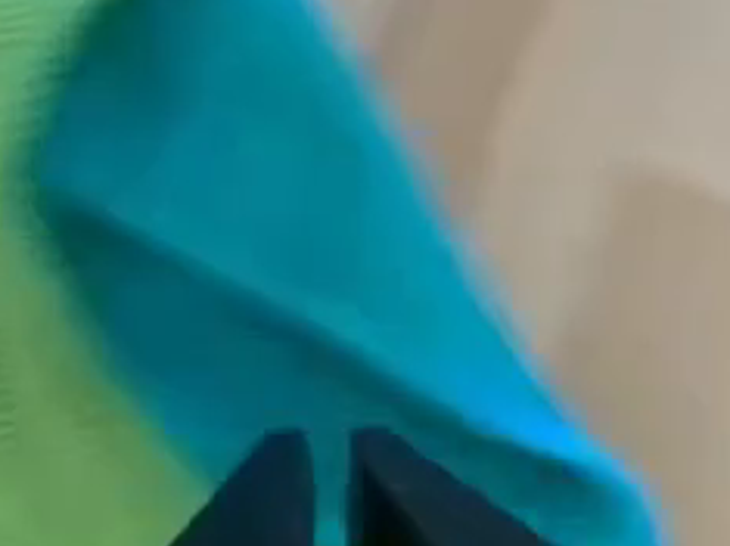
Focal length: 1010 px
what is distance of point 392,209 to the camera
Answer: 16.8 centimetres
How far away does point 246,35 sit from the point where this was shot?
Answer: 16.7 centimetres
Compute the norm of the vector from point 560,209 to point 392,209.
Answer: 3.2 centimetres
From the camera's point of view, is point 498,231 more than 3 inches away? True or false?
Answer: True
